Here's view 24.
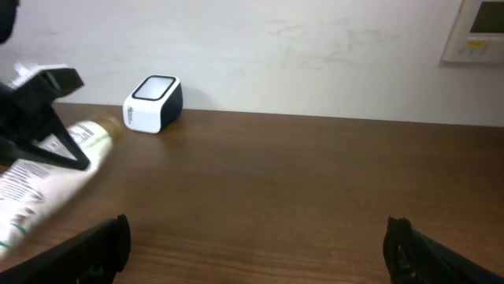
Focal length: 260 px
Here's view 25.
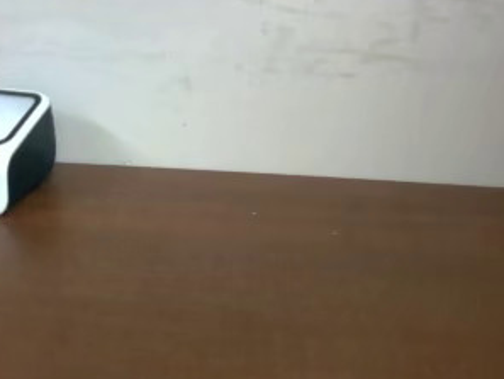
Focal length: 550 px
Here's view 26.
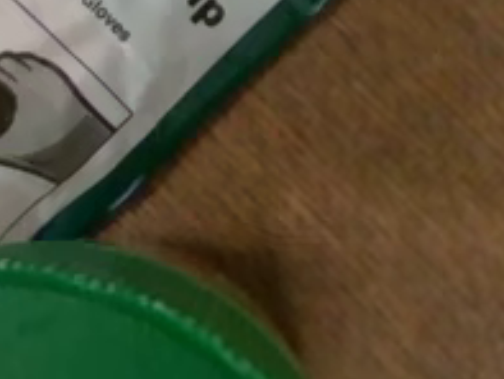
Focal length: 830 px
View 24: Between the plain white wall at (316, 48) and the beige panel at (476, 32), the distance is 29.9 centimeters.
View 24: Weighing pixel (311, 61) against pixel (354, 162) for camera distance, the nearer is pixel (354, 162).
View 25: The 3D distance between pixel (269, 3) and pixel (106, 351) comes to 37.2 centimeters.
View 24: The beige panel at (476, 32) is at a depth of 48.6 centimeters.
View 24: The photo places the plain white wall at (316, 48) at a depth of 54.3 centimeters.
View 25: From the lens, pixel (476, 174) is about 62.7 centimeters away.
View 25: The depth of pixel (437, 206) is 57.9 centimeters.
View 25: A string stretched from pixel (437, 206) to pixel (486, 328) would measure 19.6 centimeters.
